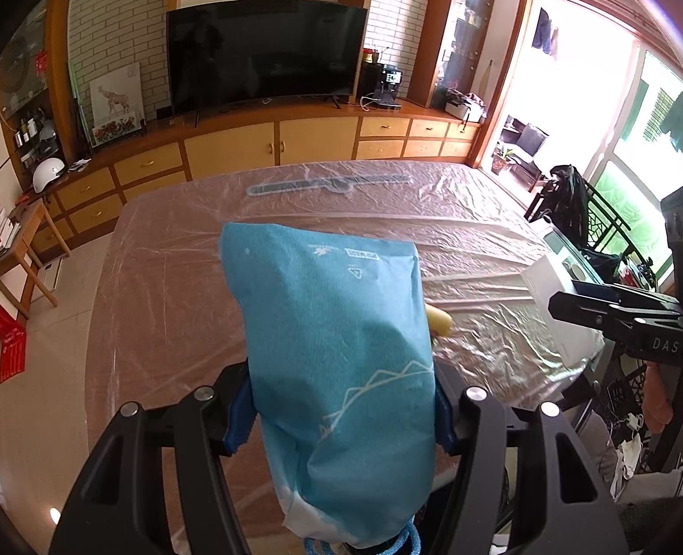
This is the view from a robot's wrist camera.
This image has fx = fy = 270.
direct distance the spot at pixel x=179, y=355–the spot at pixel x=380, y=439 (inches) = 8.0
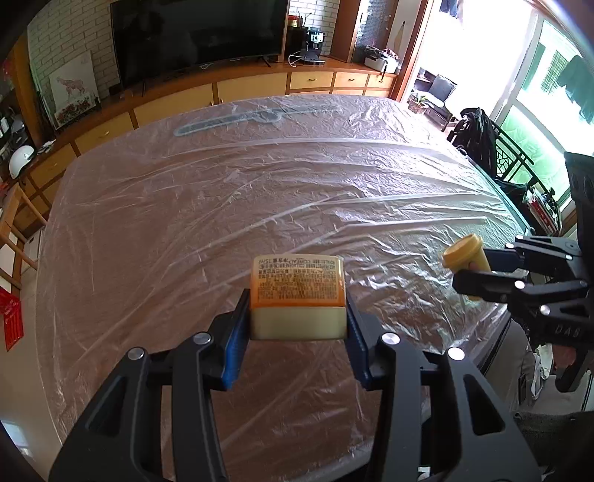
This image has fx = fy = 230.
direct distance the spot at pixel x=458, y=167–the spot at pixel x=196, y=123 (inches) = 16.8
